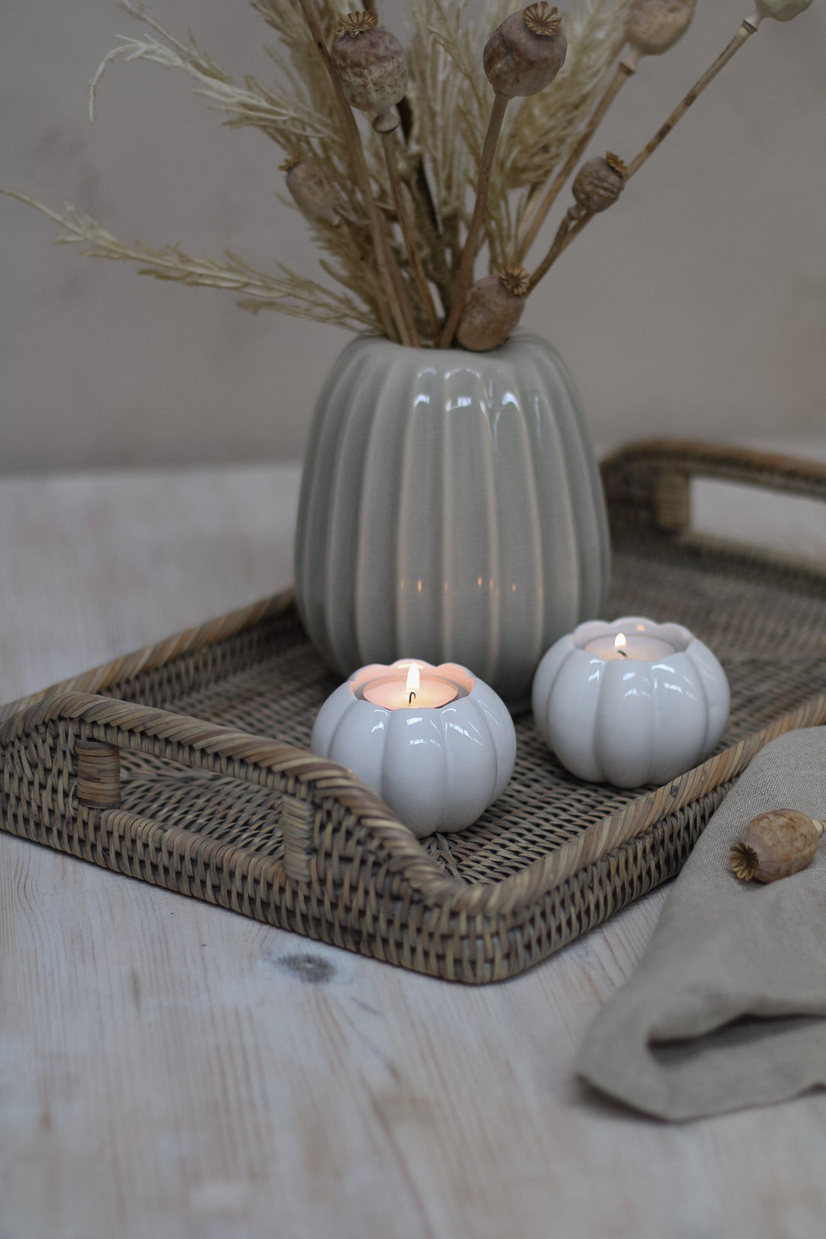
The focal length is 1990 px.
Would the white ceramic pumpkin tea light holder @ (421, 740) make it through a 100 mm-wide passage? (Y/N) Y.
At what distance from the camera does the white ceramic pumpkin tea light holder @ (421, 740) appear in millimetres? 779
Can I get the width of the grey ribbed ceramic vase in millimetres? 136
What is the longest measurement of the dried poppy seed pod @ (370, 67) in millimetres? 50
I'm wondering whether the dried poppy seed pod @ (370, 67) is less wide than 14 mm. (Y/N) N.
